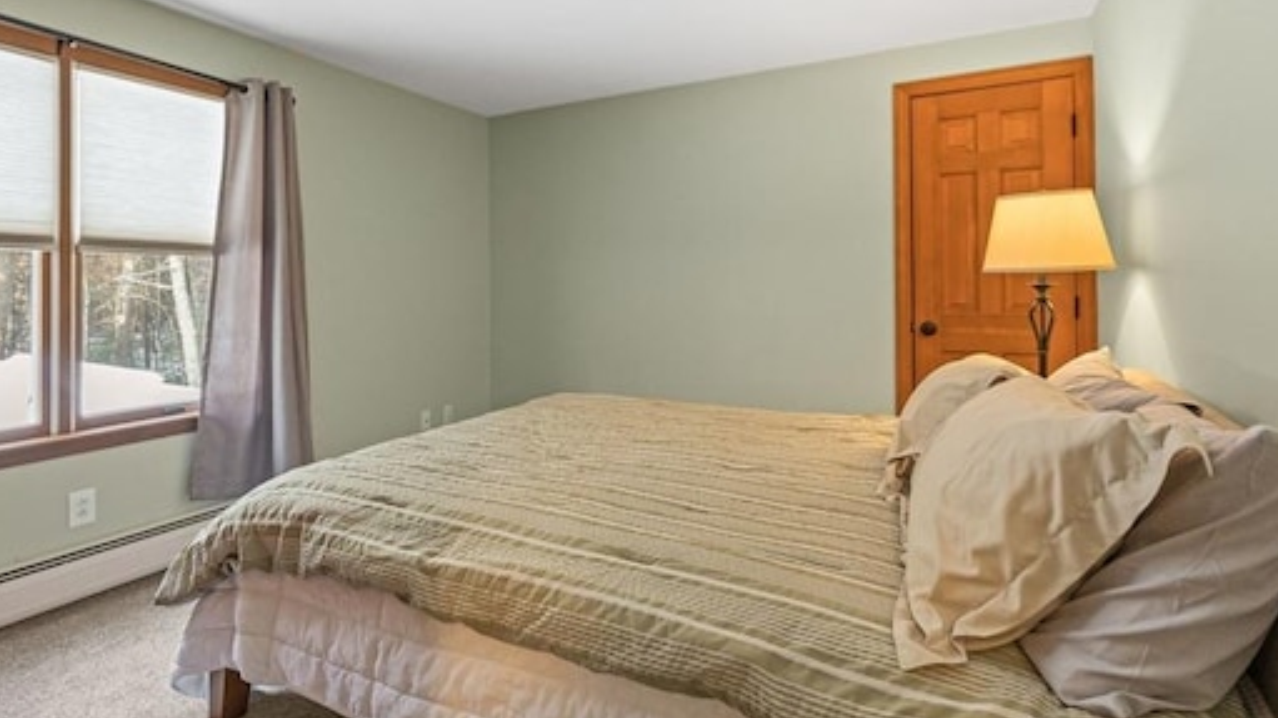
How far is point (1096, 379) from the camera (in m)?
1.593
